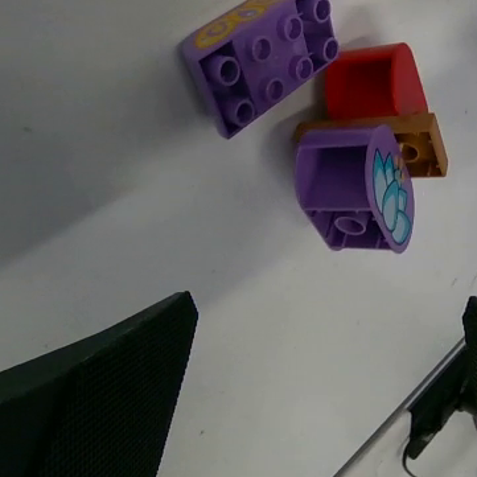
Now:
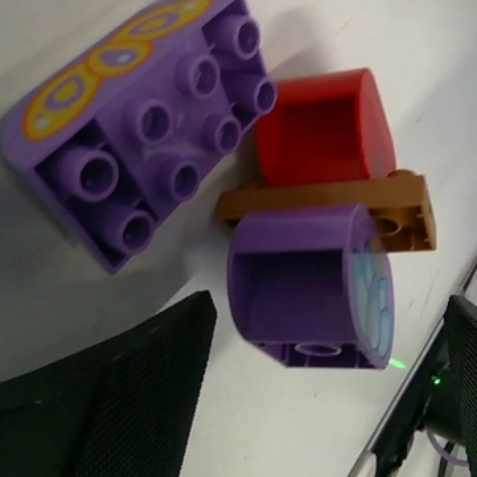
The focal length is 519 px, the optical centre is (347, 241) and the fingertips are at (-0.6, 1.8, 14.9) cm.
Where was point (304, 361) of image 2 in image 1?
[342, 239]
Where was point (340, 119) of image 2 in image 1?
[381, 75]
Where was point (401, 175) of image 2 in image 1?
[420, 114]
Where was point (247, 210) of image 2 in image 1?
[312, 128]
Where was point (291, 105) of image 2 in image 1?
[351, 64]
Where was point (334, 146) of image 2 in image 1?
[376, 93]
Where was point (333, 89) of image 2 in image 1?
[378, 53]
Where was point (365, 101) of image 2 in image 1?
[399, 62]
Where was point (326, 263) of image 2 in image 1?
[357, 159]
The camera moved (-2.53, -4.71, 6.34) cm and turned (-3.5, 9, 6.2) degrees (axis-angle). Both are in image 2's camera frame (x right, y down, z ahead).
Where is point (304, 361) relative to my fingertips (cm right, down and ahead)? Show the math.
In image 1: (342, 239)
Lens distortion: small
Without the rotation = (342, 239) rotated by (3.5, -9, -6.2) degrees = (258, 212)
Disparity in y = 212 − 361 = -149 px
Pixels from centre = 212 − 241 = -29 px
Depth = (focal length × move down − pixels from centre × move ahead) ÷ disparity = (519 × (-4.71) − (-29) × 6.34) ÷ (-149) = (-2444.49 − (-183.86)) ÷ (-149) = -2260.63 ÷ (-149) = 15.2 cm
Right of the camera = (x − centre x) × depth ÷ focal length = (304 − 347) × 15.2 ÷ 519 = -1.3 cm
Down from the camera = (y − centre y) × depth ÷ focal length = (361 − 241) × 15.2 ÷ 519 = 3.5 cm
Offset = (right, down, depth) − fingertips = (-1.3, 3.5, 15.2) − (-0.6, 1.8, 14.9) = (-0.7, 1.7, 0.3) cm
Between the fingers? maybe
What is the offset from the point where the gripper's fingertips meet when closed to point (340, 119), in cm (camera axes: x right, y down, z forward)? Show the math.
In image 1: (381, 75)
Lens distortion: small
Without the rotation = (381, 75) rotated by (3.5, -9, -6.2) degrees = (279, 40)
Disparity in y = 40 − 119 = -79 px
Pixels from centre = 40 − 241 = -201 px
Depth = (focal length × move down − pixels from centre × move ahead) ÷ disparity = (519 × (-4.71) − (-201) × 6.34) ÷ (-79) = (-2444.49 − (-1274.34)) ÷ (-79) = -1170.15 ÷ (-79) = 14.8 cm
Right of the camera = (x − centre x) × depth ÷ focal length = (340 − 347) × 14.8 ÷ 519 = -0.2 cm
Down from the camera = (y − centre y) × depth ÷ focal length = (119 − 241) × 14.8 ÷ 519 = -3.5 cm
Offset = (right, down, depth) − fingertips = (-0.2, -3.5, 14.8) − (-0.6, 1.8, 14.9) = (0.4, -5.3, -0.1) cm
Between the fingers? no
